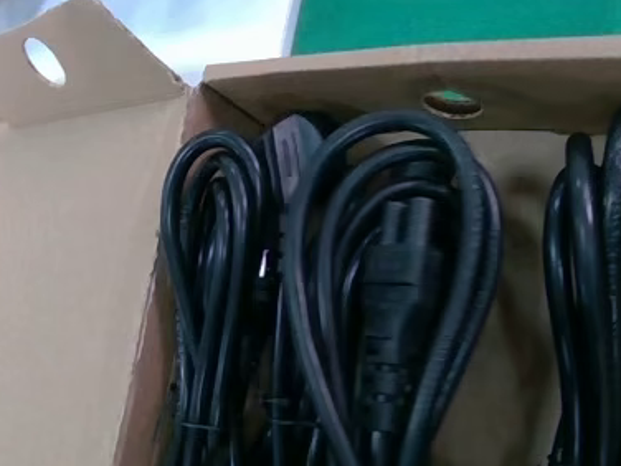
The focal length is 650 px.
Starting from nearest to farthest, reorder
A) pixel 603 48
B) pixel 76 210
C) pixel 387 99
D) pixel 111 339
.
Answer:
1. pixel 603 48
2. pixel 387 99
3. pixel 111 339
4. pixel 76 210

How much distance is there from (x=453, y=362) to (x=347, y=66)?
0.11 m

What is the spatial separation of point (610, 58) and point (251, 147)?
117 mm

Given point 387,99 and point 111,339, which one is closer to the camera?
point 387,99

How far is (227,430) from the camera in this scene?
9.06 inches

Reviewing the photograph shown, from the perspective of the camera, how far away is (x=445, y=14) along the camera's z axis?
0.845 feet

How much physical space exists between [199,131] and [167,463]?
0.13 meters

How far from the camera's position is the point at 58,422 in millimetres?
265

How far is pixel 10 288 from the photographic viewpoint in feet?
1.01

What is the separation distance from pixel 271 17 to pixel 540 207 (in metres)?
0.15

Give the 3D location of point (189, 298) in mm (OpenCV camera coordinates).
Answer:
(-45, 24, 237)

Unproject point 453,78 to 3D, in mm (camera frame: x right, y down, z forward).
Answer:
(44, -48, 206)

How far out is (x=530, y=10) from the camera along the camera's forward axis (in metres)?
0.24

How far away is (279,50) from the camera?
0.29m

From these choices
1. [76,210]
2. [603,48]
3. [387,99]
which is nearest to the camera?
[603,48]

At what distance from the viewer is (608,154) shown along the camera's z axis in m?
0.18

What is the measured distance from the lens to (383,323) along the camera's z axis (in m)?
0.16

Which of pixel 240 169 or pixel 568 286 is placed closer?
pixel 568 286

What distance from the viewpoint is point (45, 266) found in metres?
0.29

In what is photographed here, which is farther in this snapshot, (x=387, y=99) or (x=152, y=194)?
(x=152, y=194)

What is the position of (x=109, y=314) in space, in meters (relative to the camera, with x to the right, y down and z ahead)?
(-0.082, 0.033, 0.261)

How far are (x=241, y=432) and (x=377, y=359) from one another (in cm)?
9.8

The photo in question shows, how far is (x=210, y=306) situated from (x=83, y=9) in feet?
0.42
